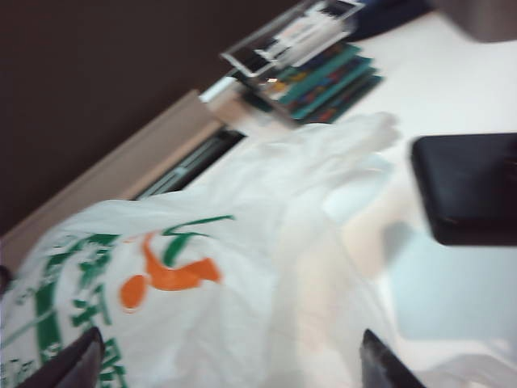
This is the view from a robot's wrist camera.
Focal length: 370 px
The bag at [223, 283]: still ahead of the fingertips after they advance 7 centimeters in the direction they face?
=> No
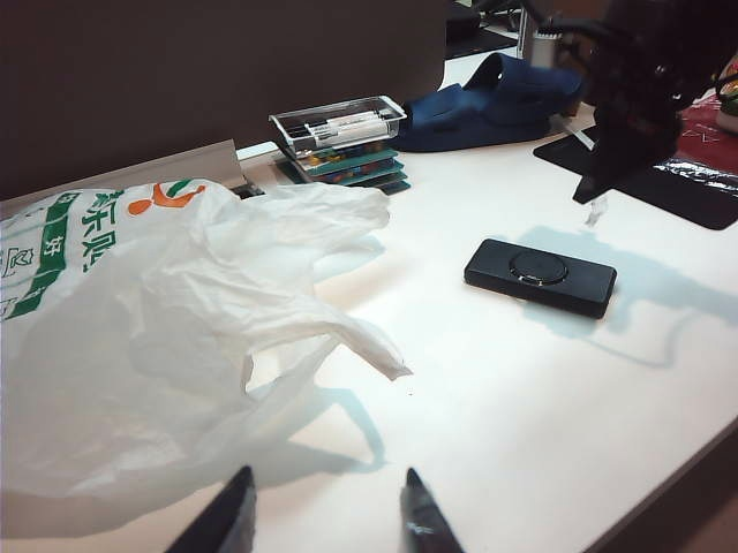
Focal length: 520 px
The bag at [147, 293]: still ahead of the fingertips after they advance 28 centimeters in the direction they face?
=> No
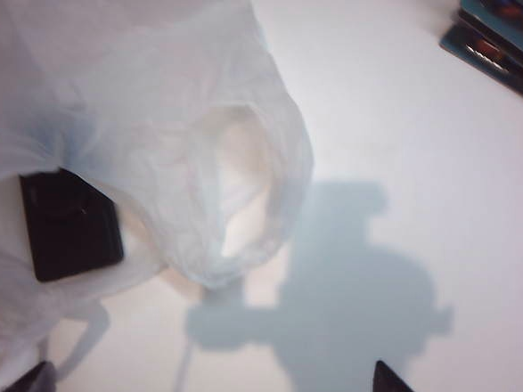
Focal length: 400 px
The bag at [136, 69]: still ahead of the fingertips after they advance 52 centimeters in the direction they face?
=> No
